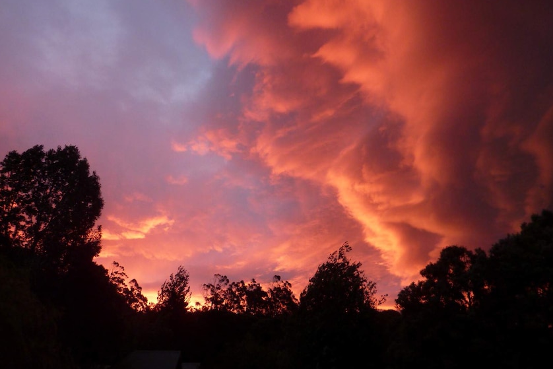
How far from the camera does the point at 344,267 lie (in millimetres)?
24596

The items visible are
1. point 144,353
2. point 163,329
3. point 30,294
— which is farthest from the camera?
point 163,329

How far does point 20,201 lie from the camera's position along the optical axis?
138ft

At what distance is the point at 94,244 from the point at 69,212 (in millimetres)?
5457

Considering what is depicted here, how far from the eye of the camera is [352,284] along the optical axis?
76.0 ft

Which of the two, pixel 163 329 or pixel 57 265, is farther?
pixel 163 329

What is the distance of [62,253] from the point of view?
143 ft

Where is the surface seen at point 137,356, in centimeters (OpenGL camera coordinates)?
(-1924, -2387, -4984)

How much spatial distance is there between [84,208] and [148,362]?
22307mm

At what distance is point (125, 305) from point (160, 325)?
70.8ft

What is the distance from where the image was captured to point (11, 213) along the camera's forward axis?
40684mm

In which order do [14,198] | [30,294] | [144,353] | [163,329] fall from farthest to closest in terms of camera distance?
[163,329] > [144,353] > [14,198] > [30,294]

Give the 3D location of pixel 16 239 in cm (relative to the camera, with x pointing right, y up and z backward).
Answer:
(-2896, -611, -3996)

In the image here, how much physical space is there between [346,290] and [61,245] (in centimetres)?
3680

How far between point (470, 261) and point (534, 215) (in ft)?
31.7

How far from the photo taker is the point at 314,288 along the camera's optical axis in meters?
23.6

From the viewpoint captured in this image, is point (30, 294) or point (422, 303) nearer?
point (30, 294)

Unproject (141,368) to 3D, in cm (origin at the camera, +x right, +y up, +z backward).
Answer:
(-1755, -2397, -4682)

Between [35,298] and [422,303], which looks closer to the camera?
[35,298]

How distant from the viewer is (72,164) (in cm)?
4733

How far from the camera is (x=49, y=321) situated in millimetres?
18442

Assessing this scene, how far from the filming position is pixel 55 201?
1756 inches

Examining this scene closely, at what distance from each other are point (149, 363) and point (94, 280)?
43.9ft
